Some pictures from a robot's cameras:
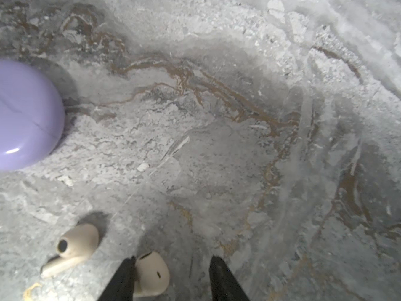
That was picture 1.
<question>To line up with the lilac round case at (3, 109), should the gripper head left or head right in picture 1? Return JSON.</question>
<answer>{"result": "left"}</answer>
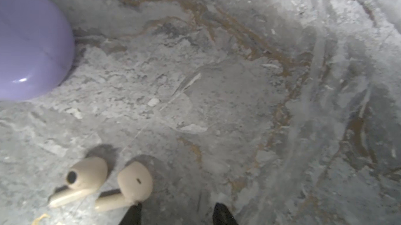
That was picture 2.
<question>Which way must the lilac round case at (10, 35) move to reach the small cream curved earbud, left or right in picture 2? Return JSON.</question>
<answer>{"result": "right"}</answer>
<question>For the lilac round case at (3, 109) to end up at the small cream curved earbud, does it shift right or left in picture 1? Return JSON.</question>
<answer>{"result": "right"}</answer>
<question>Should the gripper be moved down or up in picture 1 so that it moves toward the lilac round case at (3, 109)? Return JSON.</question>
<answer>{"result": "up"}</answer>
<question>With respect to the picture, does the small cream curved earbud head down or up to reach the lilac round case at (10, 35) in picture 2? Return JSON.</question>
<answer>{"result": "up"}</answer>
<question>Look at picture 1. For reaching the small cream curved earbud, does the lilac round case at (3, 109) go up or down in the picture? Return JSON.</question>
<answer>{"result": "down"}</answer>
